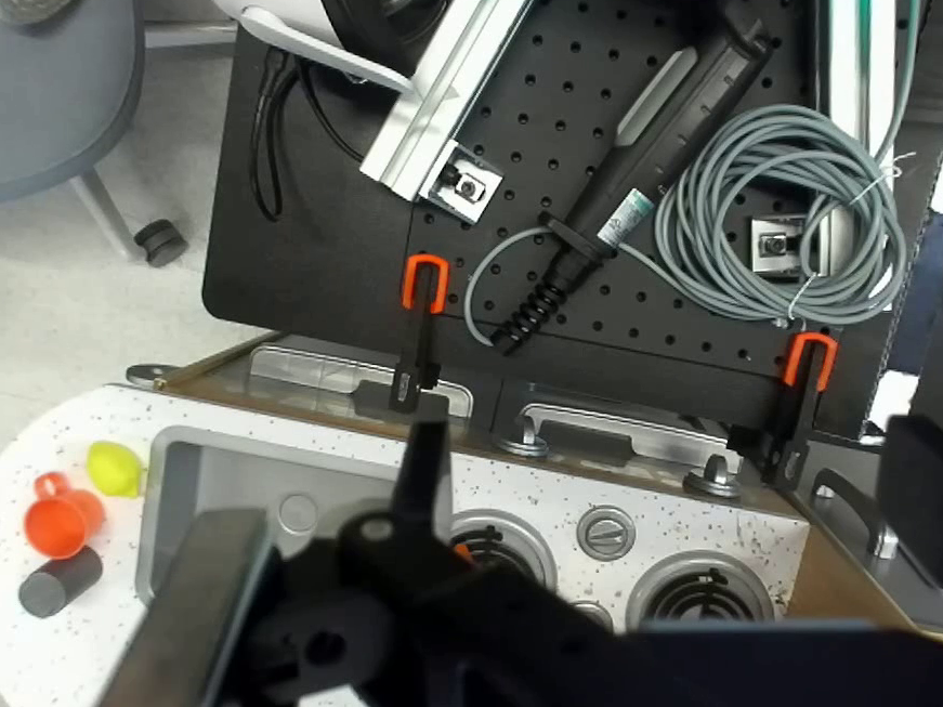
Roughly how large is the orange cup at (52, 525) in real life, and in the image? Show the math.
Actual span ≈ 6.3 cm
Edge pixels: (37, 550), (76, 489)
Apparent span = √((76 − 37)² + (550 − 489)²) = 72 px
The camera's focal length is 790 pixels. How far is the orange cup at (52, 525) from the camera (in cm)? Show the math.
Distance from the camera = focal length × actual span ÷ apparent span = 790 × 6.3 ÷ 72 = 69.1 cm
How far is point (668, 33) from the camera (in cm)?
50.4
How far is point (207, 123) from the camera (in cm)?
122.3
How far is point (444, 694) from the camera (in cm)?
9.9
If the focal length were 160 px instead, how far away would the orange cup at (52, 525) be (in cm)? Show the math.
Distance from the camera = focal length × actual span ÷ apparent span = 160 × 6.3 ÷ 72 = 14.0 cm
